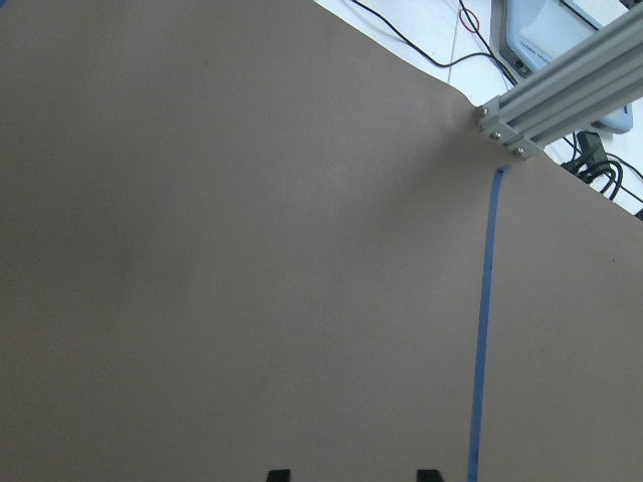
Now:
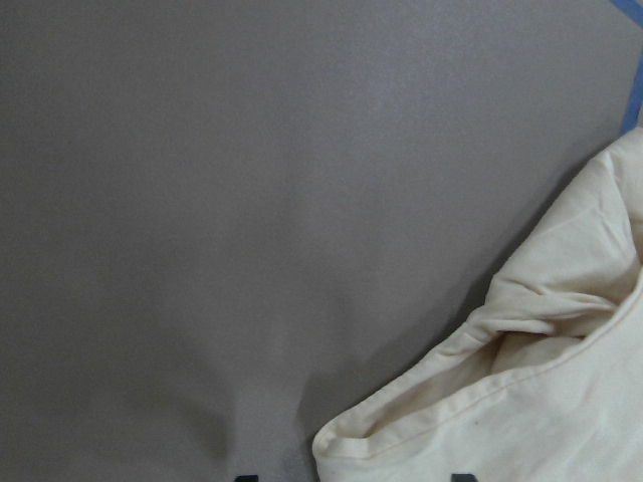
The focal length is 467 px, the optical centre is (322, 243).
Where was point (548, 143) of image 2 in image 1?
out of view
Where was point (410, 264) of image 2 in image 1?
out of view
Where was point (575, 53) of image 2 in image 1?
out of view
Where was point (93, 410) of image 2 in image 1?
out of view
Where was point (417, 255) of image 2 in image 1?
out of view
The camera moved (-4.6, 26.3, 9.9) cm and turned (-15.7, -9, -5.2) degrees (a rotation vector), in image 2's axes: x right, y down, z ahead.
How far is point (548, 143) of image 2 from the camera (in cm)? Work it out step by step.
Same point in image 1: out of view, so can't triangulate
Depth ≈ 21.5 cm
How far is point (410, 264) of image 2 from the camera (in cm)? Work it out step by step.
Same point in image 1: out of view, so can't triangulate
Depth ≈ 18.9 cm
